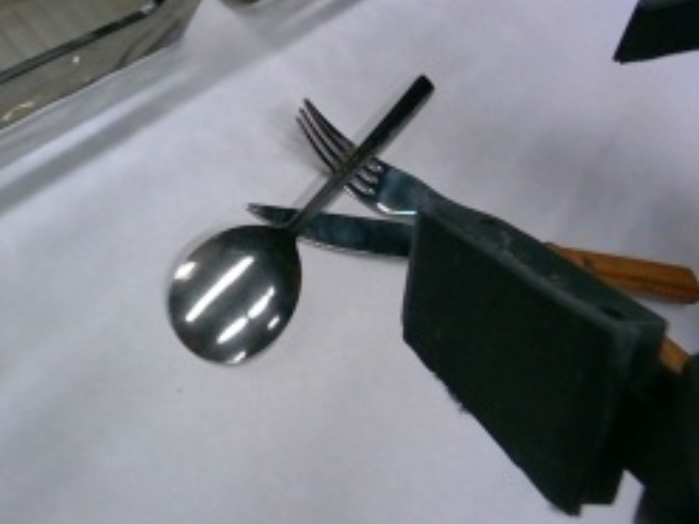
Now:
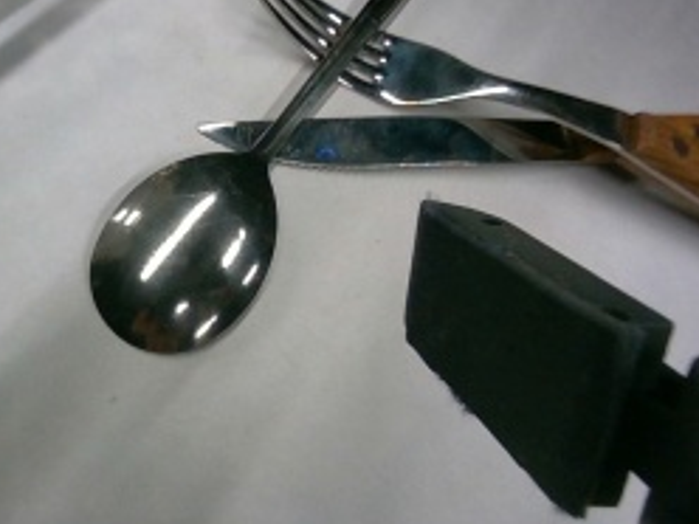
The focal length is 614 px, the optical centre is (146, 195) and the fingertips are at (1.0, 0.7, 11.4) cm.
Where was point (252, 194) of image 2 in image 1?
[286, 257]
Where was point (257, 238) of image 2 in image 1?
[284, 291]
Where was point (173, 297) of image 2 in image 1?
[222, 326]
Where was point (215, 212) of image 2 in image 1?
[256, 268]
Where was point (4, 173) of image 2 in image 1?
[110, 216]
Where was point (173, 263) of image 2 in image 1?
[224, 300]
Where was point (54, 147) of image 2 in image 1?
[146, 204]
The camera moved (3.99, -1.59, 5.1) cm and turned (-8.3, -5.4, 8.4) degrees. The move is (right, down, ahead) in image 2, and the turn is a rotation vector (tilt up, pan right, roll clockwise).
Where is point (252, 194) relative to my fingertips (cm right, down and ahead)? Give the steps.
In image 1: (286, 257)
Lens distortion: small
Without the rotation = (286, 257) rotated by (8.3, 5.4, -8.4) degrees = (349, 143)
Shift in x = 349 − 252 = 97 px
Pixels from centre = 349 − 146 = 203 px
Depth = (focal length × move right − pixels from centre × move ahead) / shift = (614 × 3.99 − 203 × 5.1) / 97 = (2449.86 − 1035.3) / 97 = 1414.56 / 97 = 14.6 cm
Right of the camera = (x − centre x) × depth / focal length = (252 − 146) × 14.6 / 614 = 2.5 cm
Down from the camera = (y − centre y) × depth / focal length = (194 − 195) × 14.6 / 614 = 0.0 cm
From the fingertips = (right, down, depth) − fingertips = (2.5, 0.0, 14.6) − (1.0, 0.7, 11.4) = (1.5, -0.7, 3.2) cm
Between the fingers? no
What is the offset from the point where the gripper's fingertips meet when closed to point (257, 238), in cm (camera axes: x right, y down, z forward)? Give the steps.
In image 1: (284, 291)
Lens distortion: small
Without the rotation = (284, 291) rotated by (8.3, 5.4, -8.4) degrees = (351, 177)
Shift in x = 351 − 257 = 94 px
Pixels from centre = 351 − 146 = 205 px
Depth = (focal length × move right − pixels from centre × move ahead) / shift = (614 × 3.99 − 205 × 5.1) / 94 = (2449.86 − 1045.5) / 94 = 1404.36 / 94 = 14.9 cm
Right of the camera = (x − centre x) × depth / focal length = (257 − 146) × 14.9 / 614 = 2.7 cm
Down from the camera = (y − centre y) × depth / focal length = (238 − 195) × 14.9 / 614 = 1.0 cm
From the fingertips = (right, down, depth) − fingertips = (2.7, 1.0, 14.9) − (1.0, 0.7, 11.4) = (1.7, 0.3, 3.5) cm
Between the fingers? no
